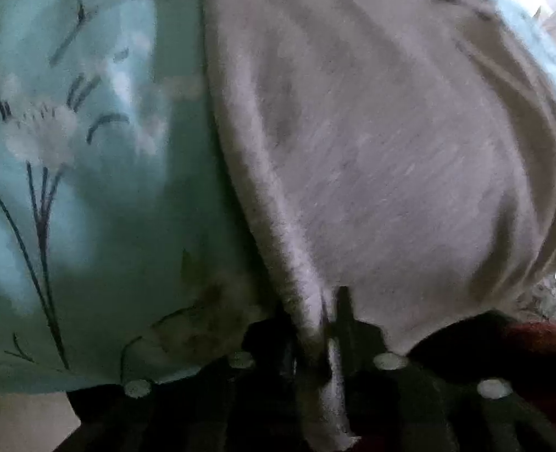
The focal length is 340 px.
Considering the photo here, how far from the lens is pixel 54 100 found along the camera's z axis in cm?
10.4

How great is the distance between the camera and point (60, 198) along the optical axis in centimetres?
9.8

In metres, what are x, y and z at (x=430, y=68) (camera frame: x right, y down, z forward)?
(0.092, -0.097, 0.177)

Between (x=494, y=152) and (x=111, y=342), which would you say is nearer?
(x=111, y=342)

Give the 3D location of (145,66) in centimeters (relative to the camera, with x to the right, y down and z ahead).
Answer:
(-5.8, -6.6, 12.5)

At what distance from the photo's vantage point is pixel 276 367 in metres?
0.078

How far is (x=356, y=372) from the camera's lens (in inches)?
2.85

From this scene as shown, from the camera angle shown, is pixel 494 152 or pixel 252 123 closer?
pixel 252 123

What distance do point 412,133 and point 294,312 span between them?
106 millimetres

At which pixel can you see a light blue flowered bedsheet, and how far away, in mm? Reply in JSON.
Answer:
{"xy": [37, 103], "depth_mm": 101}

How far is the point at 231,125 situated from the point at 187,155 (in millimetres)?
19

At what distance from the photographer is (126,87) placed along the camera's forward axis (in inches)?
4.63

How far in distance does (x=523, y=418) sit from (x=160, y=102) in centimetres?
15.0

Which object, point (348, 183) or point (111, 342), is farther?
point (348, 183)

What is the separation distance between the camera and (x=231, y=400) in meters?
0.066

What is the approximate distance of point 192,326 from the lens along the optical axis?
11.0cm

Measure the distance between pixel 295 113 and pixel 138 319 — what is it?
0.097 m

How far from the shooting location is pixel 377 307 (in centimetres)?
13.7

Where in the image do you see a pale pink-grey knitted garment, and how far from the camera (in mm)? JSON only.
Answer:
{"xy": [378, 125], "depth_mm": 144}
